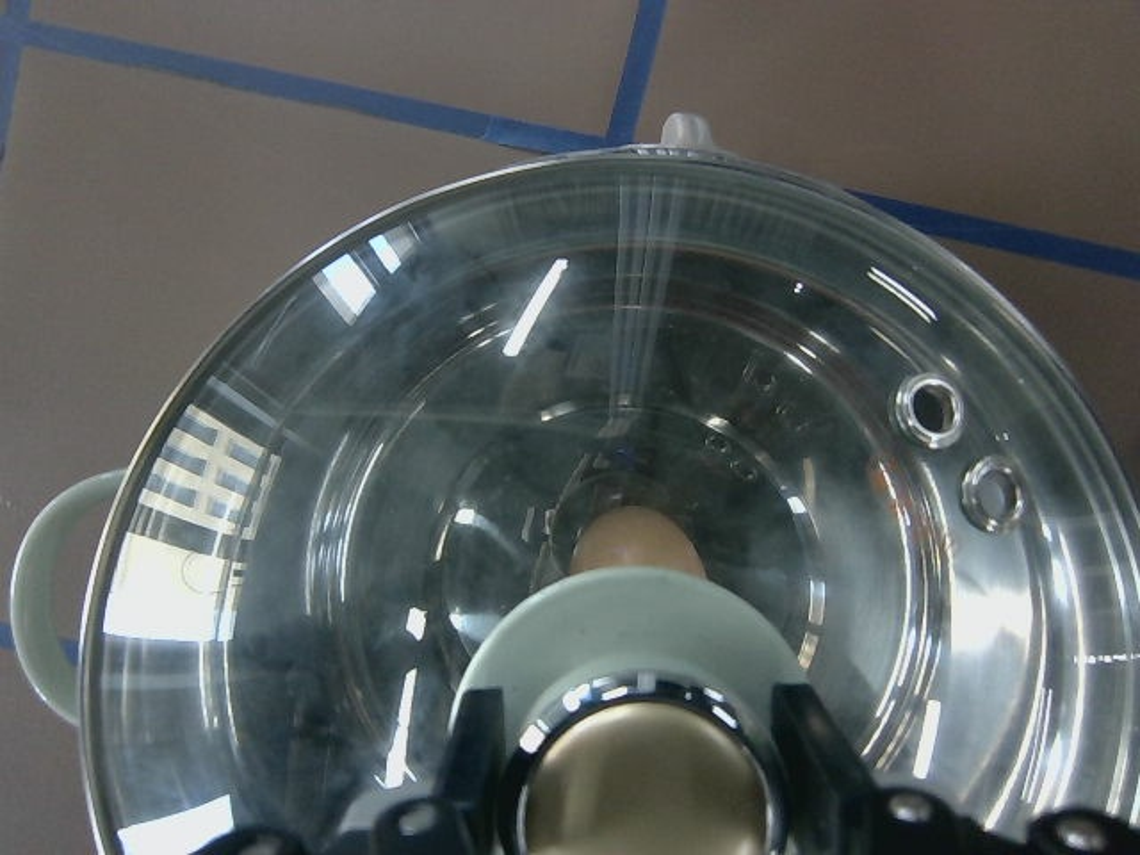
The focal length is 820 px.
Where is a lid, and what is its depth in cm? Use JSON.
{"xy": [408, 464], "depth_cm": 25.9}
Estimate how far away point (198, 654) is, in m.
0.20
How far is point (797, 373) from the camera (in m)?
0.25
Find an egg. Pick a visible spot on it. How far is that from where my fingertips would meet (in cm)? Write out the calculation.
Where the fingertips would meet: pixel (636, 731), depth: about 16.0 cm
Egg: pixel (633, 540), depth: about 26.3 cm
Forward = object depth - fingertip depth = 26.3 - 16.0 = 10.3 cm
Right of the fingertips: about 0.6 cm
Down from the fingertips: about -2.2 cm
Total distance = sqrt(forward^2 + right^2 + down^2) = sqrt(10.3^2 + 0.6^2 + (-2.2)^2) = 10.5 cm
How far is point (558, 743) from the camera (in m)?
0.13
